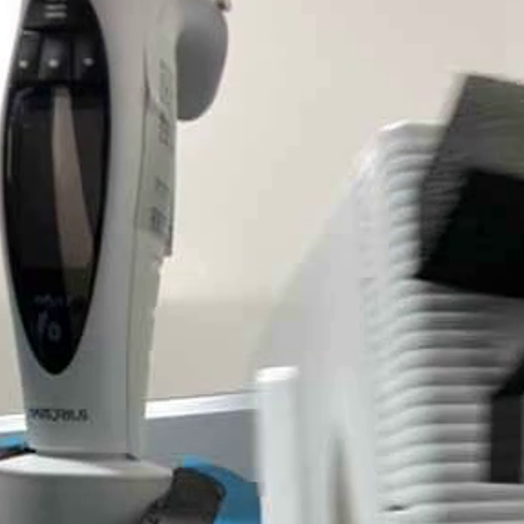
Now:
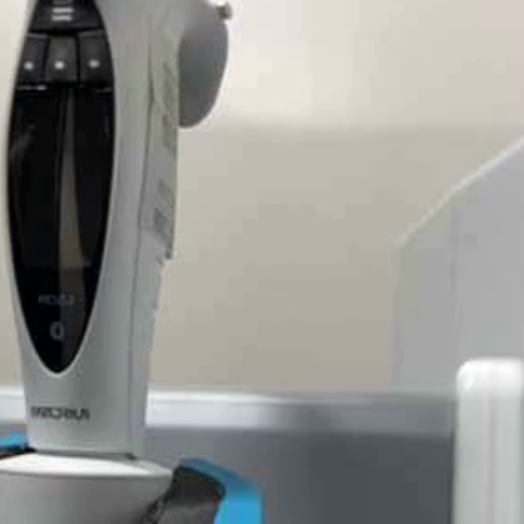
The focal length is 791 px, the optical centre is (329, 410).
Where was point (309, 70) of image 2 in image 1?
[180, 251]
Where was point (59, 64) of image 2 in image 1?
moved
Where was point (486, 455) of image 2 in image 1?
[273, 413]
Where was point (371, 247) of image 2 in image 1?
[242, 383]
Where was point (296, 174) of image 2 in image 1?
[175, 330]
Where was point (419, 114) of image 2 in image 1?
[271, 279]
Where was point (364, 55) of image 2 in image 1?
[223, 238]
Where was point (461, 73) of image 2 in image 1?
[301, 248]
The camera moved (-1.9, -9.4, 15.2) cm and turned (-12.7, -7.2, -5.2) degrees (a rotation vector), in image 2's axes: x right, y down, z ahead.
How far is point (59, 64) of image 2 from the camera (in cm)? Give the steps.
Same point in image 1: it moved, so can't triangulate
Depth by eye: about 11.1 cm
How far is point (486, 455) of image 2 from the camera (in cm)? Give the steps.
Same point in image 1: (273, 413)
Lens distortion: small
Corrected for the turn = (273, 413) rotated by (12.7, 7.2, 5.2) degrees = (381, 234)
Disparity in y = 234 - 455 = -221 px
Pixels from centre = 234 - 410 = -176 px
Depth = (focal length * move down - pixels from centre * move ahead) / disparity = (791 * (-9.4) - (-176) * 15.2) / (-221) = (-7435.4 - (-2675.2)) / (-221) = -4760.2 / (-221) = 21.5 cm
